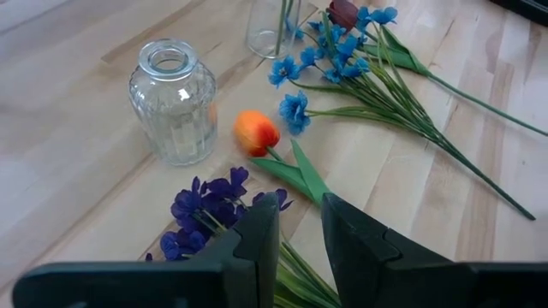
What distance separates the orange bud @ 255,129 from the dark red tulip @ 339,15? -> Best guess: 221 millimetres.
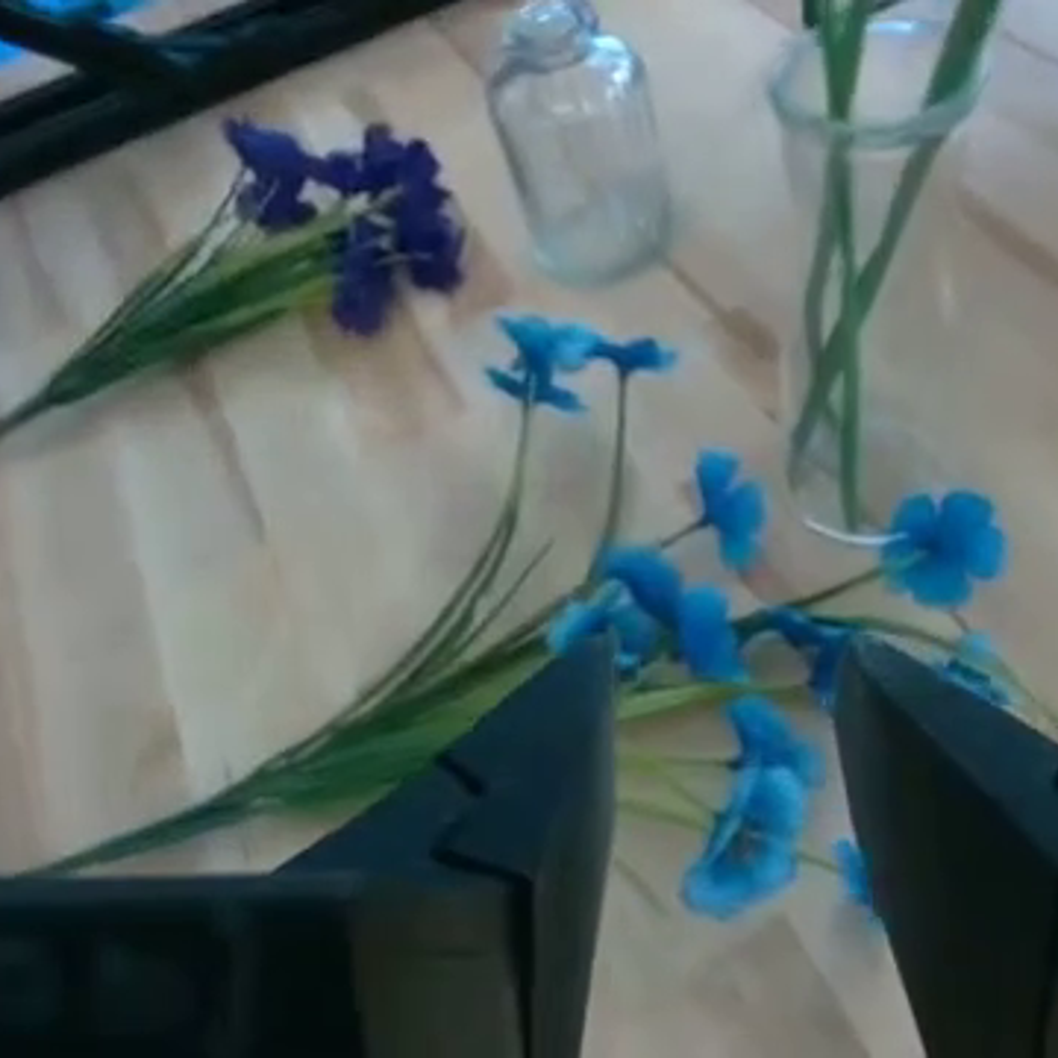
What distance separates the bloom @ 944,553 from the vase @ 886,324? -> Best guess: 72 millimetres.
